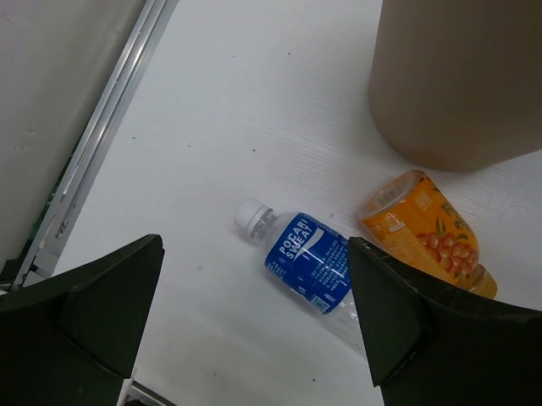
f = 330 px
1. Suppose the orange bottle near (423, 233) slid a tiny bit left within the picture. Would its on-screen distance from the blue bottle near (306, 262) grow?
no
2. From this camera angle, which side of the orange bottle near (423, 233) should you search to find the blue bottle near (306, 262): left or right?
left
